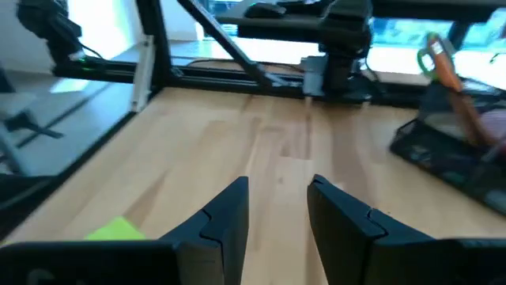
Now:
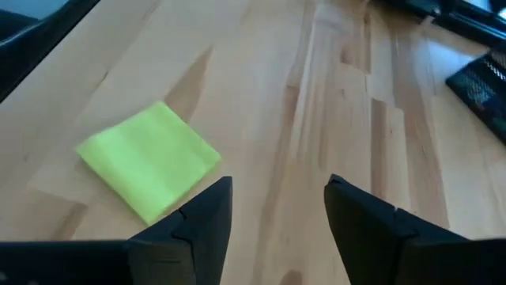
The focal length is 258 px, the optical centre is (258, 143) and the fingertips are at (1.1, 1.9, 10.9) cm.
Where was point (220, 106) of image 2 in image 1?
[167, 212]
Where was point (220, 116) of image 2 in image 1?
[166, 220]
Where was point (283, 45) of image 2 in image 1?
[229, 155]
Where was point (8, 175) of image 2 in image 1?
out of view
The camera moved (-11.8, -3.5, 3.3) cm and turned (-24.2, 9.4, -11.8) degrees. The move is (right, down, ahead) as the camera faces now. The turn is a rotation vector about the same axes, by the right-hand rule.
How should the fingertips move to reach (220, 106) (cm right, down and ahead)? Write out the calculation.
Match in image 1: (167, 212)
Lens distortion: small
Corrected for the turn = (167, 212) rotated by (24.2, -9.4, 11.8) degrees = (115, 76)
Disparity in x = 115 − 220 = -105 px
Pixels from centre = 115 − 258 = -143 px
Depth = (focal length × move right − pixels from centre × move ahead) / disparity = (258 × (-11.8) − (-143) × 3.3) / (-105) = (-3044.4 − (-471.9)) / (-105) = -2572.5 / (-105) = 24.5 cm
Right of the camera = (x − centre x) × depth / focal length = (220 − 258) × 24.5 / 258 = -3.6 cm
Down from the camera = (y − centre y) × depth / focal length = (106 − 143) × 24.5 / 258 = -3.5 cm
Offset = (right, down, depth) − fingertips = (-3.6, -3.5, 24.5) − (1.1, 1.9, 10.9) = (-4.7, -5.4, 13.6) cm
Between the fingers? no
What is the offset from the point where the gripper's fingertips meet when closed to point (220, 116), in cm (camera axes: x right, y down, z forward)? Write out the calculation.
Match in image 1: (166, 220)
Lens distortion: small
Corrected for the turn = (166, 220) rotated by (24.2, -9.4, 11.8) degrees = (114, 85)
Disparity in x = 114 − 220 = -106 px
Pixels from centre = 114 − 258 = -144 px
Depth = (focal length × move right − pixels from centre × move ahead) / disparity = (258 × (-11.8) − (-144) × 3.3) / (-106) = (-3044.4 − (-475.2)) / (-106) = -2569.2 / (-106) = 24.2 cm
Right of the camera = (x − centre x) × depth / focal length = (220 − 258) × 24.2 / 258 = -3.6 cm
Down from the camera = (y − centre y) × depth / focal length = (116 − 143) × 24.2 / 258 = -2.5 cm
Offset = (right, down, depth) − fingertips = (-3.6, -2.5, 24.2) − (1.1, 1.9, 10.9) = (-4.7, -4.4, 13.3) cm
Between the fingers? no
